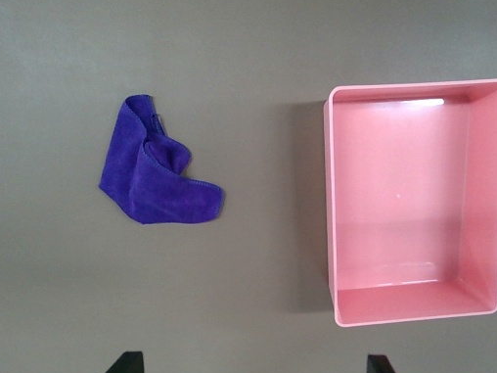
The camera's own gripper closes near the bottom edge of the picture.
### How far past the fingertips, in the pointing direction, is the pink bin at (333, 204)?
33.7 centimetres

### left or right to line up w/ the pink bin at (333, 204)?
Right

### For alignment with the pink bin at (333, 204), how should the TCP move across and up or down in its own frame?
Right: 7.8 centimetres, up: 4.7 centimetres

